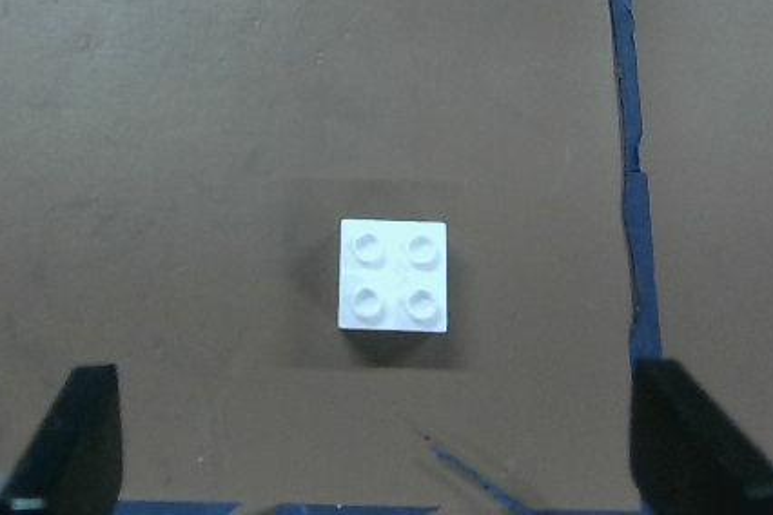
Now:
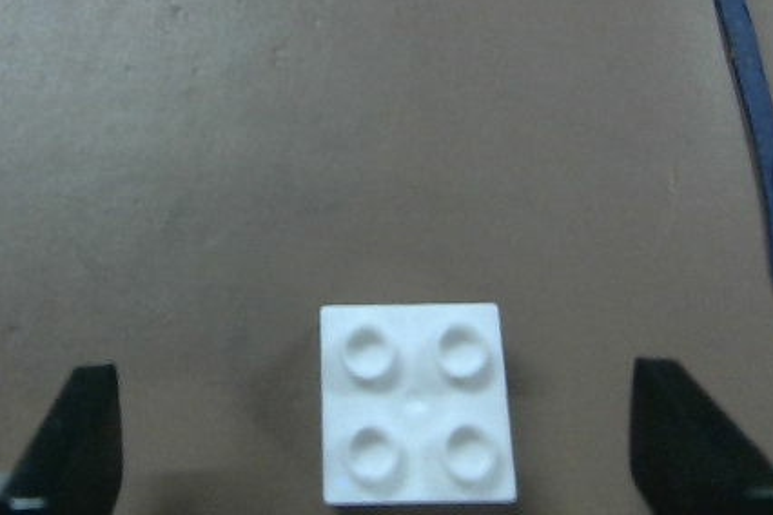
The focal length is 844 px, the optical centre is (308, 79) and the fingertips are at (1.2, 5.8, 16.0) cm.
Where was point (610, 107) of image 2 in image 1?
[533, 102]
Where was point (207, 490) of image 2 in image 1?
[269, 321]
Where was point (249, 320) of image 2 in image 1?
[296, 224]
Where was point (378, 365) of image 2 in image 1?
[373, 254]
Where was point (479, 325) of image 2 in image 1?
[434, 235]
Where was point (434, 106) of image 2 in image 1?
[419, 95]
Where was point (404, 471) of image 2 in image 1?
[385, 313]
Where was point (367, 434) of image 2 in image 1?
[365, 292]
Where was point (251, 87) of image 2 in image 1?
[302, 77]
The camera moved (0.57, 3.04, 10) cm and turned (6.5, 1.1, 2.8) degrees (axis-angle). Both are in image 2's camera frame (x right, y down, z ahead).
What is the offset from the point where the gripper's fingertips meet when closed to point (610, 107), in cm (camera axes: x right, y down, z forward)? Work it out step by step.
In image 1: (533, 102)
Lens distortion: small
Corrected for the turn = (533, 102) rotated by (-6.5, -1.1, -2.8) degrees = (521, 187)
Shift in x = 521 - 610 = -89 px
Pixels from centre = 521 - 308 = 213 px
Depth = (focal length * move right - pixels from centre * move ahead) / shift = (844 * 0.57 - 213 * 10) / (-89) = (481.08 - 2130) / (-89) = -1648.92 / (-89) = 18.5 cm
Right of the camera = (x - centre x) * depth / focal length = (610 - 308) * 18.5 / 844 = 6.6 cm
Down from the camera = (y - centre y) * depth / focal length = (107 - 79) * 18.5 / 844 = 0.6 cm
From the fingertips = (right, down, depth) - fingertips = (6.6, 0.6, 18.5) - (1.2, 5.8, 16.0) = (5.4, -5.2, 2.5) cm
Between the fingers? no
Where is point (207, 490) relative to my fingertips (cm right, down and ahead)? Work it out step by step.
In image 1: (269, 321)
Lens distortion: small
Corrected for the turn = (269, 321) rotated by (-6.5, -1.1, -2.8) degrees = (266, 431)
Shift in x = 266 - 207 = 59 px
Pixels from centre = 266 - 308 = -42 px
Depth = (focal length * move right - pixels from centre * move ahead) / shift = (844 * 0.57 - (-42) * 10) / 59 = (481.08 - (-420)) / 59 = 901.08 / 59 = 15.3 cm
Right of the camera = (x - centre x) * depth / focal length = (207 - 308) * 15.3 / 844 = -1.8 cm
Down from the camera = (y - centre y) * depth / focal length = (490 - 79) * 15.3 / 844 = 7.5 cm
From the fingertips = (right, down, depth) - fingertips = (-1.8, 7.5, 15.3) - (1.2, 5.8, 16.0) = (-3.0, 1.7, -0.7) cm
Between the fingers? maybe
